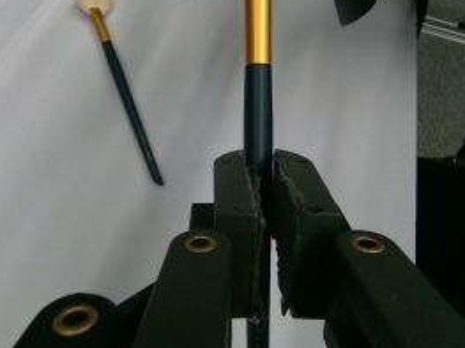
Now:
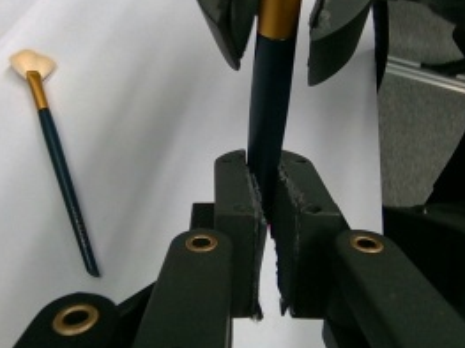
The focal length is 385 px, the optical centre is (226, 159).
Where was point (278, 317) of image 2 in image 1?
hidden
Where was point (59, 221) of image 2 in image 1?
[125, 139]
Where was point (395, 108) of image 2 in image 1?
[428, 70]
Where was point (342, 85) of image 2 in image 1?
[382, 27]
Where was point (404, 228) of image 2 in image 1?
[433, 173]
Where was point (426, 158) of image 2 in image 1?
[458, 121]
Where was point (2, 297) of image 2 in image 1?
[82, 198]
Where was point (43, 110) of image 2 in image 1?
[106, 43]
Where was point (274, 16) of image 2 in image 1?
moved
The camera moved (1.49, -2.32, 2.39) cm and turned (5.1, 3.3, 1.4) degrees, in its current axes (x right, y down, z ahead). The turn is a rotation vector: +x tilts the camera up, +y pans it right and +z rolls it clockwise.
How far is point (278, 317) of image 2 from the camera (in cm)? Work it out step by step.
Match in image 1: hidden, so can't triangulate
Depth by eye ≈ 19.0 cm
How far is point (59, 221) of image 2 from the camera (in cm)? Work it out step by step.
Match in image 1: (125, 139)
Lens distortion: small
With the camera's turn undone = (125, 139) rotated by (-5.1, -3.3, -1.4) degrees = (101, 176)
Shift in y = 176 − 221 = -45 px
Pixels from centre = 176 − 159 = 17 px
Depth = (focal length × move down − pixels from centre × move ahead) ÷ shift = (385 × (-2.32) − 17 × 2.39) ÷ (-45) = (-893.2 − 40.63) ÷ (-45) = -933.83 ÷ (-45) = 20.8 cm
